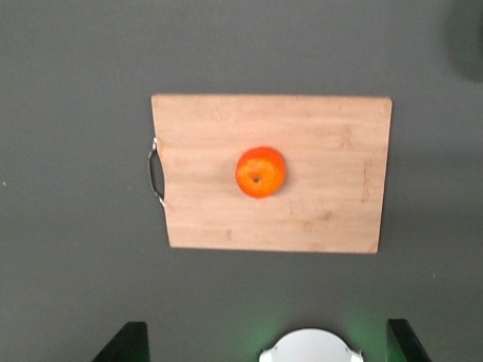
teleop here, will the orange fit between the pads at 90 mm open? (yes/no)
yes

